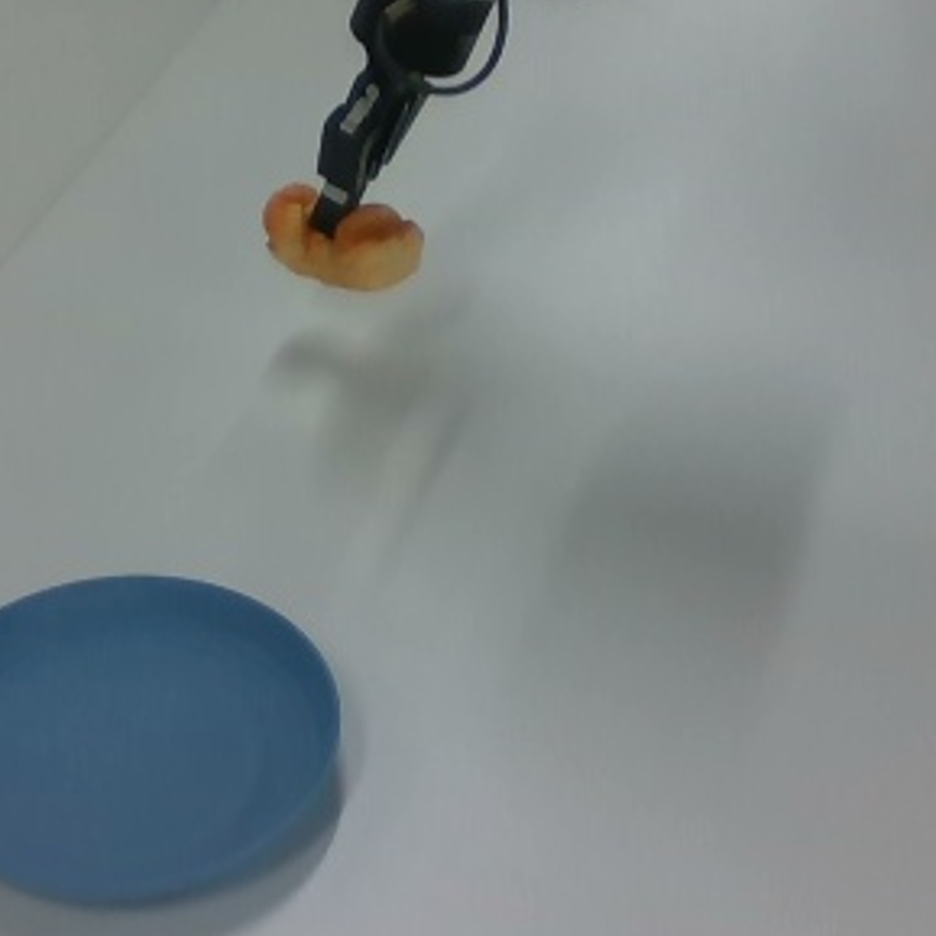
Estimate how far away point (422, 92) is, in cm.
120.2
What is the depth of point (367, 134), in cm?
115.6
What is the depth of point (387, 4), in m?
1.14
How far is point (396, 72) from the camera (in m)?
1.16
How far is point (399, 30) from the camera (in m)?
1.14
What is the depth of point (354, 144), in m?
1.16
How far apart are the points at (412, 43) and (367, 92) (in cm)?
4.1
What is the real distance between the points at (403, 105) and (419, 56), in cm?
4.0
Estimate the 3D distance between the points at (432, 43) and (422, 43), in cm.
0.6
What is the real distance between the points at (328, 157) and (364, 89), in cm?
4.7
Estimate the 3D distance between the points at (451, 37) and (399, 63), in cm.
3.3
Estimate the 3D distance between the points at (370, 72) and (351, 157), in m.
0.05
